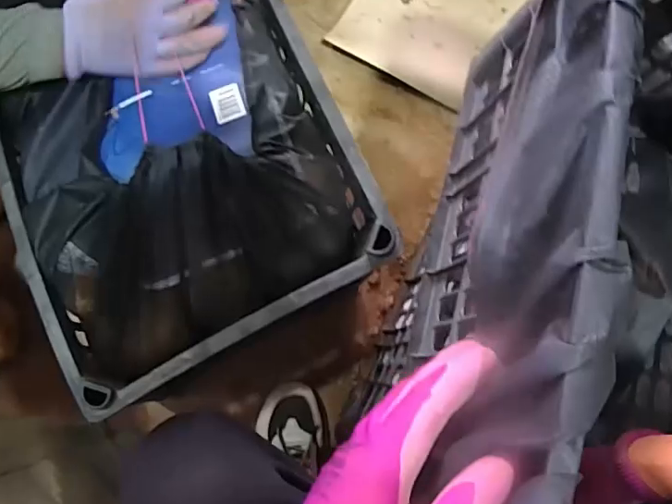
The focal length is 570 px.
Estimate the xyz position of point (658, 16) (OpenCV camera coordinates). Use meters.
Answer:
(0.254, -0.214, 0.398)

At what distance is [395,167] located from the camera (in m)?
0.83

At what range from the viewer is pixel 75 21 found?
17.51 inches

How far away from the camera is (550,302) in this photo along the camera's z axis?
0.26m

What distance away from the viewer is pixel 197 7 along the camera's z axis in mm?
495

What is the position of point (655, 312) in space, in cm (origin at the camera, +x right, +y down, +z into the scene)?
(27.7, 4.8, 43.9)

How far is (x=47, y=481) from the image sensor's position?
41.0cm

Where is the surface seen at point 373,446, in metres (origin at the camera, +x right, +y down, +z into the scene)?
(0.015, 0.089, 0.250)

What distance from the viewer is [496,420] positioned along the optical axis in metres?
0.25

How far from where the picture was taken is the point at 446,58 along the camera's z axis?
0.86 metres

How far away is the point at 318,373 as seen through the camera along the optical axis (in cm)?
77.9

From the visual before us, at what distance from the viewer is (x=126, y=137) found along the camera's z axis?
0.54m
